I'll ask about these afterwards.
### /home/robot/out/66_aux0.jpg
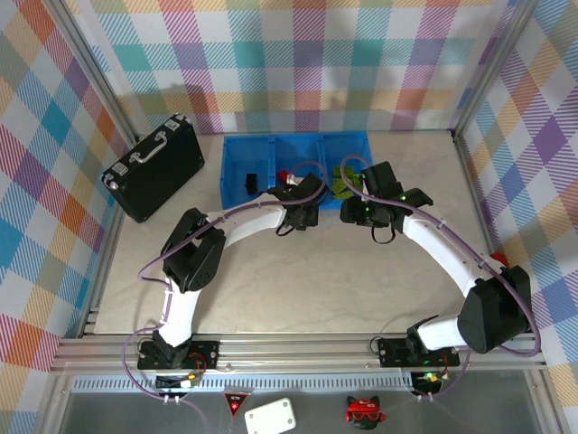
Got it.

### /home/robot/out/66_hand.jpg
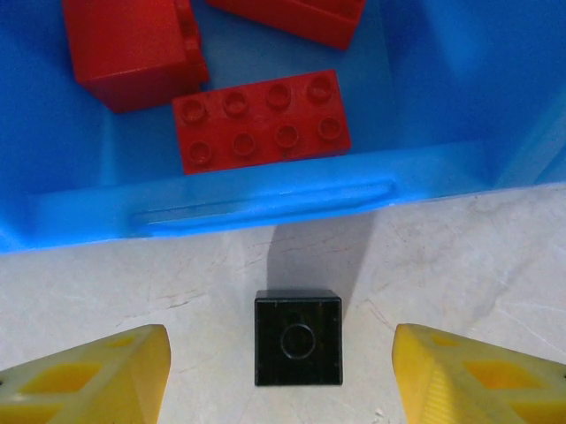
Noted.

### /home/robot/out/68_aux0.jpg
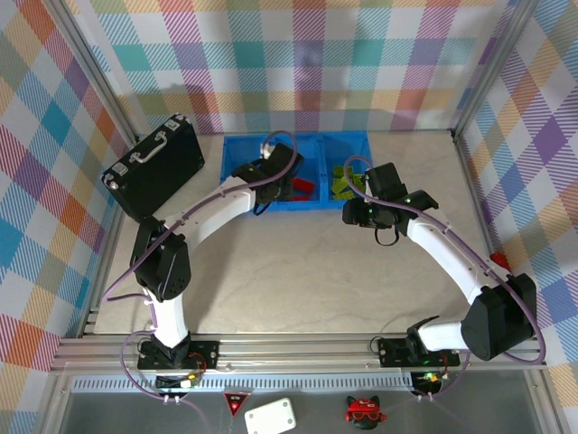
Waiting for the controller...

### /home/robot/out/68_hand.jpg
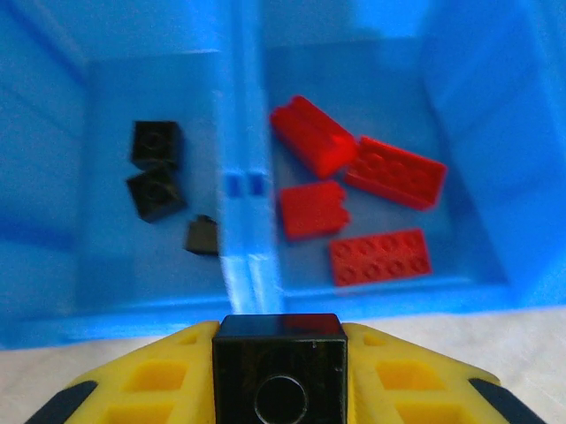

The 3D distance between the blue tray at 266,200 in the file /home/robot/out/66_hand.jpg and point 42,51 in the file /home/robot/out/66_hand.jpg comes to 9.1 cm.
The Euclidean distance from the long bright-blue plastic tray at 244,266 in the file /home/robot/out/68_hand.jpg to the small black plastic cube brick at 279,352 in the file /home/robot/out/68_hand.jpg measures 7.2 cm.
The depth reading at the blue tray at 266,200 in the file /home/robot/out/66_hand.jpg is 9.7 cm.
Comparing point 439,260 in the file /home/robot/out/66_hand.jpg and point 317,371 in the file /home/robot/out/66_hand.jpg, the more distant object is point 439,260 in the file /home/robot/out/66_hand.jpg.
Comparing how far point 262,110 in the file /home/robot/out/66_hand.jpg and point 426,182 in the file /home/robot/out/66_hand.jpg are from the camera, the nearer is point 426,182 in the file /home/robot/out/66_hand.jpg.
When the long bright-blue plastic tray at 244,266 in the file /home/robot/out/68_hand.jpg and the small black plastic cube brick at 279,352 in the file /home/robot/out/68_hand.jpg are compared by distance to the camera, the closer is the small black plastic cube brick.
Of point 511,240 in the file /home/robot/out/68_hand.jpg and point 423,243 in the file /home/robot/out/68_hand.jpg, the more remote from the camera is point 423,243 in the file /home/robot/out/68_hand.jpg.
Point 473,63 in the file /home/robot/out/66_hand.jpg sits 9.4 cm from the camera.
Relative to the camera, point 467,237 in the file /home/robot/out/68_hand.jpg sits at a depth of 23.1 cm.
